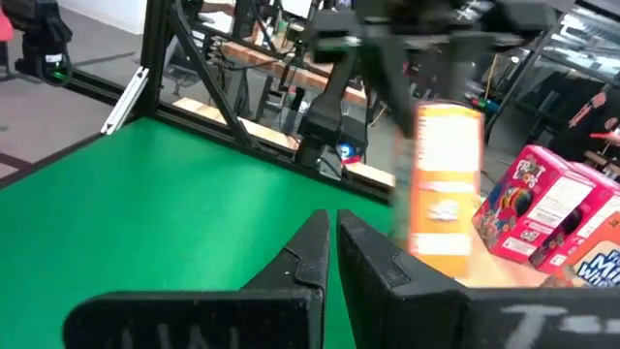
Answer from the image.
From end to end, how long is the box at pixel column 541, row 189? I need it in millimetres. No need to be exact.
About 126 mm, I think.
